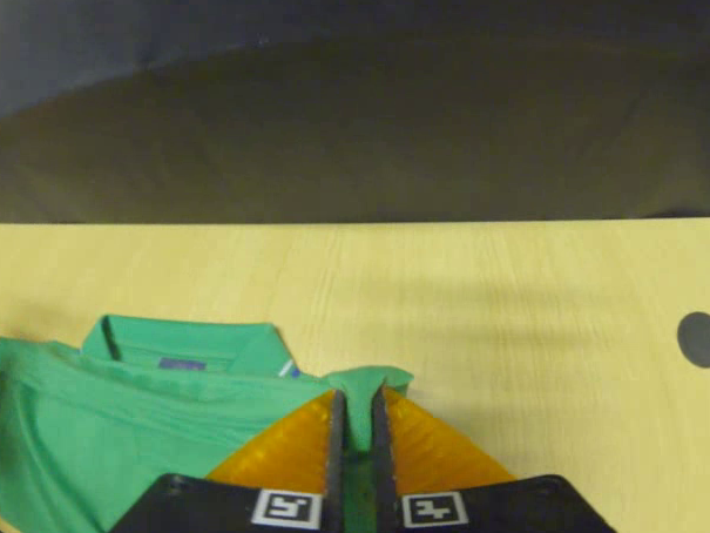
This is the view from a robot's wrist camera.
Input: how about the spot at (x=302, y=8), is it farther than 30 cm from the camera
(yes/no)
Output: No.
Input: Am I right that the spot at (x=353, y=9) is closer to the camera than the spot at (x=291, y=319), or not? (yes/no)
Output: Yes.
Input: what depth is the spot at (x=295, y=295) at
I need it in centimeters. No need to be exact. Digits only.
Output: 27
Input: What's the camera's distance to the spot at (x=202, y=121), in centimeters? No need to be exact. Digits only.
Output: 22
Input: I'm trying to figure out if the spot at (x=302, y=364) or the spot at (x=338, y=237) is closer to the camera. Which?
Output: spot at (x=302, y=364)
